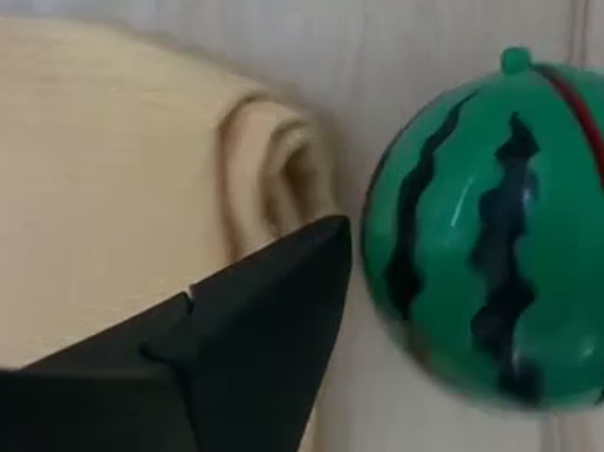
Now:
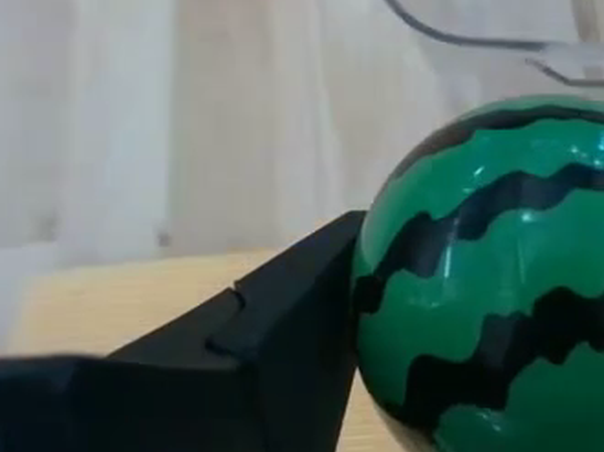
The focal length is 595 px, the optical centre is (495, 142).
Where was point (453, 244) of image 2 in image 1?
moved
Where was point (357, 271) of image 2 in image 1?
on the gripper
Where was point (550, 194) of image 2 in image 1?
moved
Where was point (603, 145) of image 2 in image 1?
moved
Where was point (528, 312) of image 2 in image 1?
moved
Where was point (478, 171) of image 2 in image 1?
moved
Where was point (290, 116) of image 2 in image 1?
out of view
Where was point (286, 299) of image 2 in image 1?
on the gripper
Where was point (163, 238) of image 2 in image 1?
out of view
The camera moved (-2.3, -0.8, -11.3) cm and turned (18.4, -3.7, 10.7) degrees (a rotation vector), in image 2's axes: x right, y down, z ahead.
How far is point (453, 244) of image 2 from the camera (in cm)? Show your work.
In image 1: it moved, so can't triangulate
Depth by eye ~ 7.2 cm
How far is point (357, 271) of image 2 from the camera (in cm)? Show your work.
In image 1: it moves with the camera, so can't triangulate
Depth by eye ~ 8.2 cm
